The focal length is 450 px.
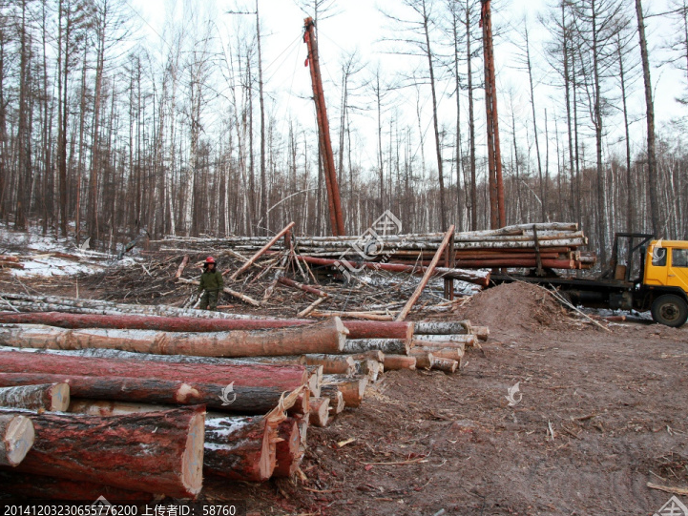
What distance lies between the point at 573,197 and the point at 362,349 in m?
24.0

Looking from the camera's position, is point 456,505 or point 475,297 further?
point 475,297

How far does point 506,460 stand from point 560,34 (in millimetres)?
23947

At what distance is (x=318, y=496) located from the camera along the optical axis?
3.16 meters

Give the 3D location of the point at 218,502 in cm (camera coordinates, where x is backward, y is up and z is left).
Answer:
(-295, -155, 79)

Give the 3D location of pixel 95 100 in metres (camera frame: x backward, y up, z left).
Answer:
(-22.75, 7.73, 12.09)

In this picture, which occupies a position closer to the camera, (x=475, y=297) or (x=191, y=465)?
(x=191, y=465)

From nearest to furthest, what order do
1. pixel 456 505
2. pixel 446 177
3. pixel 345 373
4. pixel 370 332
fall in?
1. pixel 456 505
2. pixel 345 373
3. pixel 370 332
4. pixel 446 177

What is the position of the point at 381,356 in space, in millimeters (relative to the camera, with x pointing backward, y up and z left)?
(-5660, -1230, -477)

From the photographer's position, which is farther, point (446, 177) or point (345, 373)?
point (446, 177)

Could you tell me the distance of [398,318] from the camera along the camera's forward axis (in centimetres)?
915

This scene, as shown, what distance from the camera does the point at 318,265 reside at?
13.7 metres

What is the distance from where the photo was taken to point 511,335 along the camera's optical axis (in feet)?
29.4

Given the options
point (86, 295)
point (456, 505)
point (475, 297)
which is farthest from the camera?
point (86, 295)

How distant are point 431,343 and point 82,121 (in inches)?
1018

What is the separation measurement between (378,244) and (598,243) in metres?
20.3

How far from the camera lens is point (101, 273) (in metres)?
15.3

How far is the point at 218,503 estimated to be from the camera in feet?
9.64

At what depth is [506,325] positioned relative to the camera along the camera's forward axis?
964 centimetres

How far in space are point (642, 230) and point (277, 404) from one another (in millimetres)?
42253

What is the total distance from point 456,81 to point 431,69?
1350mm

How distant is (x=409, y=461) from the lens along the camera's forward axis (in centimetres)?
370

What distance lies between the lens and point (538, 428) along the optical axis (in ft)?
14.2
